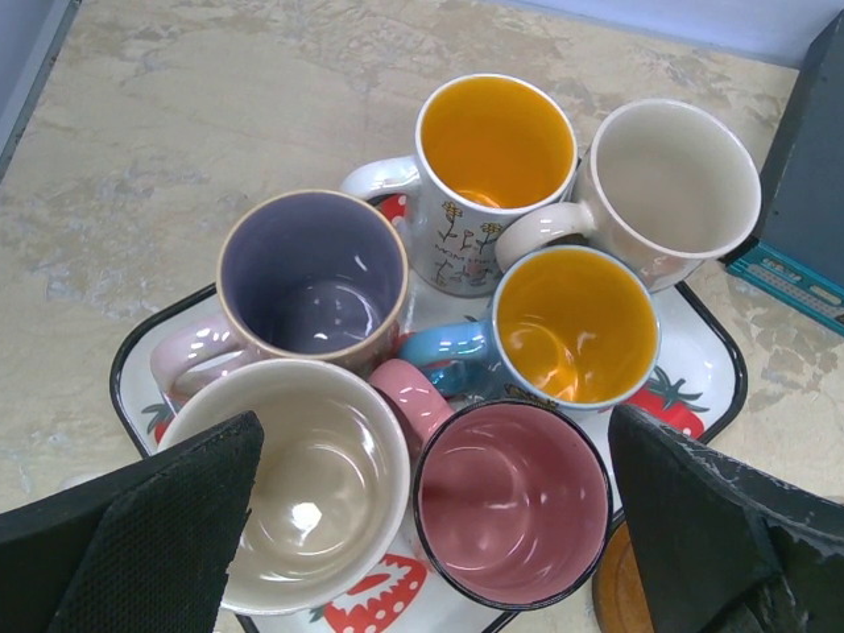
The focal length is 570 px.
> One person says the purple-lined cup @ (310, 277) is left of the pink cup @ (511, 501) in the camera view; another says right. Which word did the correct person use: right or left?
left
> If you nudge a selection box from the pink cup @ (511, 501) to the purple-lined cup @ (310, 277) on this image using arrow keys, do you press left or right?
left
> Which half, top or bottom, does the strawberry tray @ (708, 346) occupy after the frame is given a three-quarter turn clockwise?
top
